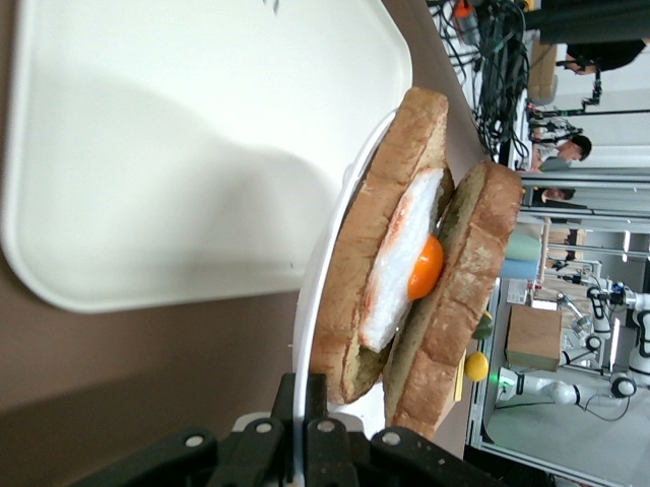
[request] From the camera's point of view, is the spot at pixel column 436, row 296 more than 95 millimeters away? (yes/no)
[reply] Yes.
[request] From the camera's point of view, how much farther is the spot at pixel column 279, row 242 than the fried egg at column 424, row 268? Reply in plain English.
[reply] About 102 millimeters further away.
[request] What's the camera's distance to the spot at pixel column 498, row 152? Reply in plain English.
[reply] Roughly 1204 millimeters.
[request] Okay, the spot at pixel column 140, row 129 versus the spot at pixel column 558, row 354: which one's closer to the camera? Reply in plain English.
[reply] The spot at pixel column 140, row 129 sits closer.
[request] How far is the fried egg at column 424, row 268 from the spot at pixel column 279, row 242? Reply in plain English.
[reply] About 127 millimeters apart.
